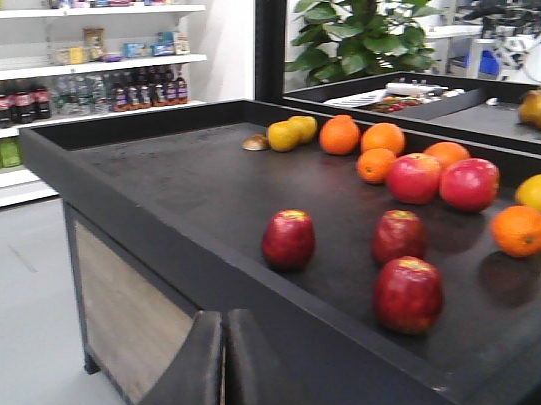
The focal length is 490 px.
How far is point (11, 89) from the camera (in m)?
2.852
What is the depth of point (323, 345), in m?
0.477
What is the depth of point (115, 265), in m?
1.103
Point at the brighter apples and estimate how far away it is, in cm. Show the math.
Position in the image: (467, 186)
Edge pixels: (469, 158), (469, 212)
Span in the image = 212 − 158 = 54 px
Physical span ≈ 9.3 cm
Depth = focal length × physical span ÷ span in the image = 490 × 9.3 ÷ 54 = 84.4 cm
